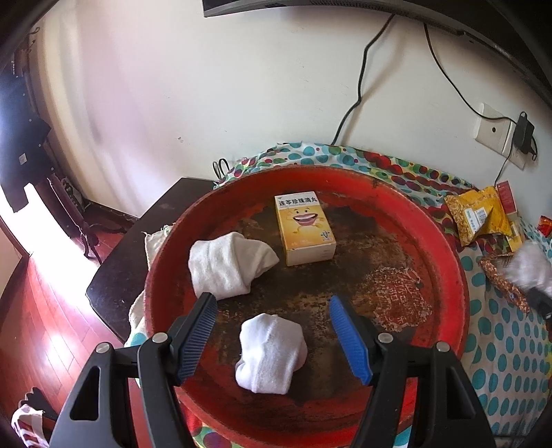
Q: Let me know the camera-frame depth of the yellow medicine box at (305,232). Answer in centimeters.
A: 21.4cm
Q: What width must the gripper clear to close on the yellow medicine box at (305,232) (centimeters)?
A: 5.2cm
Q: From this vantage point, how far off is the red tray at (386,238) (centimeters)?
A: 23.8cm
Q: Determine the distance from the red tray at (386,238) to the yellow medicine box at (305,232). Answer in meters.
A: 0.111m
